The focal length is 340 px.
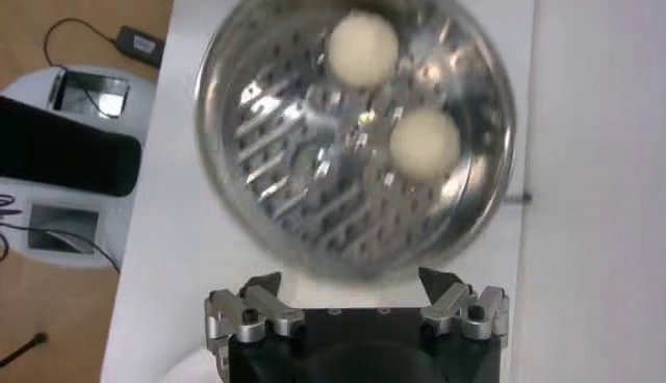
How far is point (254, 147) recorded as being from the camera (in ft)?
1.18

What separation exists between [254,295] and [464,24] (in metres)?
0.32

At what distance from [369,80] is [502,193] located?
174 millimetres

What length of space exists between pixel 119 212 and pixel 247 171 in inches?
29.88

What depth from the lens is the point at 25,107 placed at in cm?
70.9

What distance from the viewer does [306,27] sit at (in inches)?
14.86

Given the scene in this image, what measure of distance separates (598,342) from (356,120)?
0.39 metres

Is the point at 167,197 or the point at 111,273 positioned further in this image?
the point at 111,273

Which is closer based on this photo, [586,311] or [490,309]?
[490,309]

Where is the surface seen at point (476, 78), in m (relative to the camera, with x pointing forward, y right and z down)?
(0.353, 0.145, -0.123)

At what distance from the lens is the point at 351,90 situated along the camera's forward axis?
0.38 meters

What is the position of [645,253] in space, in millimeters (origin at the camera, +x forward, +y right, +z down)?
(365, 334, 60)

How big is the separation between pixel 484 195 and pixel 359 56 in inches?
7.29

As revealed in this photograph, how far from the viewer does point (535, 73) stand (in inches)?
22.82

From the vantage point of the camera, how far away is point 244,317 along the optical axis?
14.8 cm

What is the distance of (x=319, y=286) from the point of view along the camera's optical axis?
305 mm

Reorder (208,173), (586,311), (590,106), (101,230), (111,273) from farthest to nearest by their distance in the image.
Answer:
(111,273), (101,230), (590,106), (586,311), (208,173)

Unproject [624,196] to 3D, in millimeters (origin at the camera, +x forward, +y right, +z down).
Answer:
(397, 339, -2)

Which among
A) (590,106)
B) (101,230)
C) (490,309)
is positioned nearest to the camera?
(490,309)

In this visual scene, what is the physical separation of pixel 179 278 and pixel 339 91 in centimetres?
33.4

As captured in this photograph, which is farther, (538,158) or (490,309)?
(538,158)

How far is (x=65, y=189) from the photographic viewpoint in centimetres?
90.6

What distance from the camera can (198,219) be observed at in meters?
0.49
